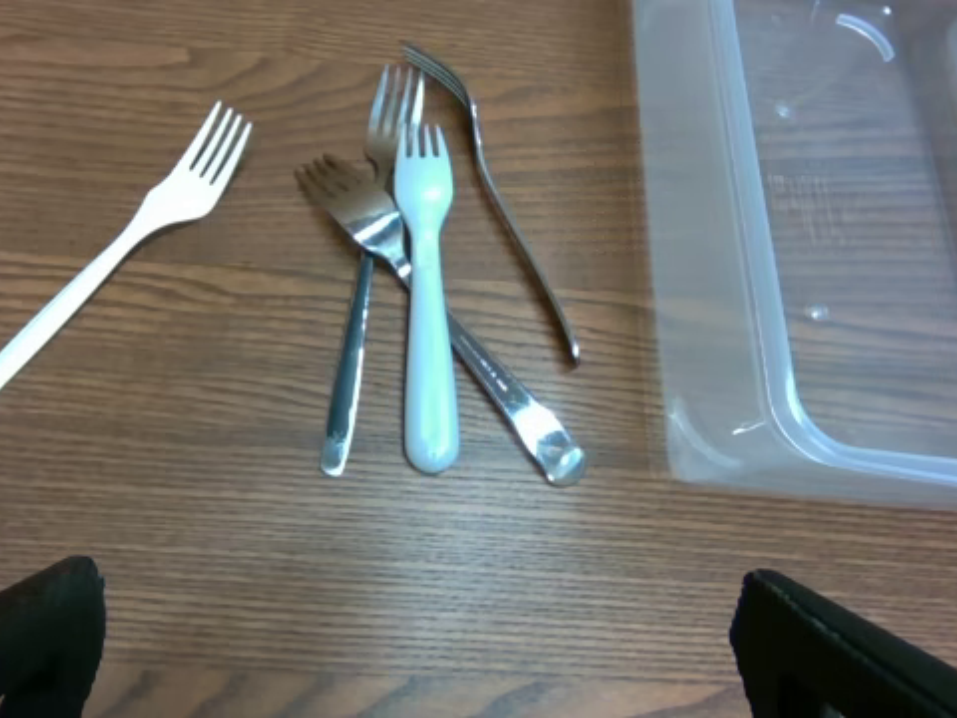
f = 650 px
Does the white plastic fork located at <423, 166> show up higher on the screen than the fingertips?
yes
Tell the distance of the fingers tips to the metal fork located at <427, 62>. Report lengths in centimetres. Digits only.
30.2
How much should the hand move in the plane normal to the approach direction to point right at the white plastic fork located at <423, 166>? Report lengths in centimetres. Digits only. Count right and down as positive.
0.1, -2.3
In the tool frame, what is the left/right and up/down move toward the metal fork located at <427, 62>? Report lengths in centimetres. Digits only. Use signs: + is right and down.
0.3, -6.3
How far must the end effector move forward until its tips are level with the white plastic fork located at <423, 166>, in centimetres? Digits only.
22.4
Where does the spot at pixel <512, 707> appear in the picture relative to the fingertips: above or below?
below
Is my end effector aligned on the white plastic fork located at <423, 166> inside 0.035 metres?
yes
